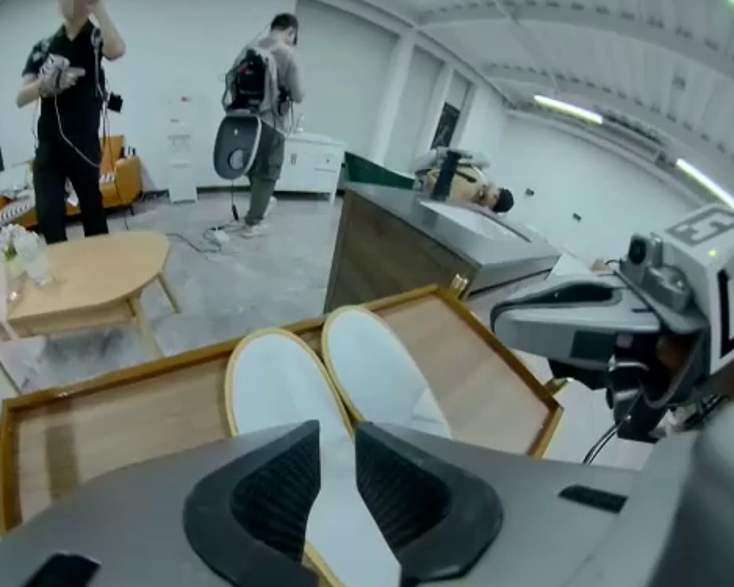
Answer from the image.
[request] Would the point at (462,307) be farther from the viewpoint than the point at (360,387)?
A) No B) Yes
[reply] B
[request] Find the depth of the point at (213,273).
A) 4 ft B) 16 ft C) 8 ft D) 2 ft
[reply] A
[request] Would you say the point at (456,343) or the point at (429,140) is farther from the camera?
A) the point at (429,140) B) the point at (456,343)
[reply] A
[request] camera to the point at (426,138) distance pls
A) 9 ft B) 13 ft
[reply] B
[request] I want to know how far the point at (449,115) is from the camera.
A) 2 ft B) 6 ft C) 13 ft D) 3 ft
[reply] C
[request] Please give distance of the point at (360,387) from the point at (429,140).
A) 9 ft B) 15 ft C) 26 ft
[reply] B
